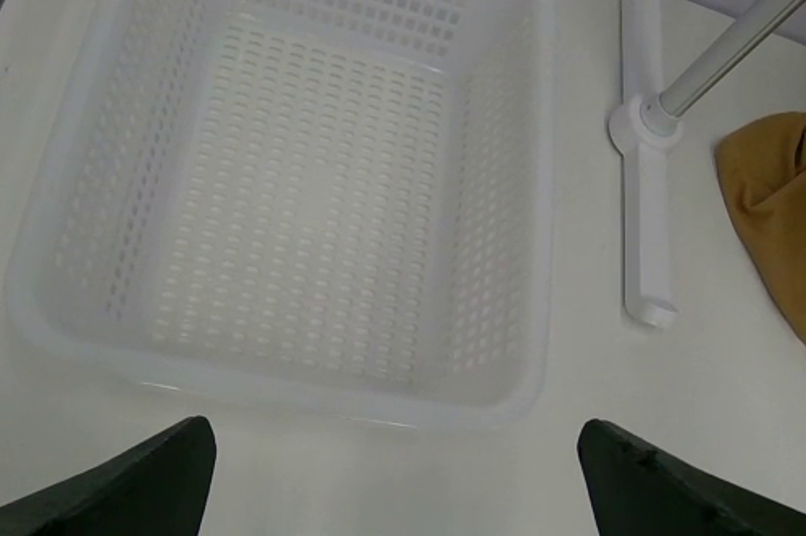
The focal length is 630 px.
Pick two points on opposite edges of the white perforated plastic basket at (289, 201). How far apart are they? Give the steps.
True size ≈ 27.4 cm
Edges: (34, 192), (551, 192)
Size in the image = 551 - 34 = 517 px
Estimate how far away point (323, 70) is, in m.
0.48
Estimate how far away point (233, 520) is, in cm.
37.0
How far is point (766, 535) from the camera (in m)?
0.08
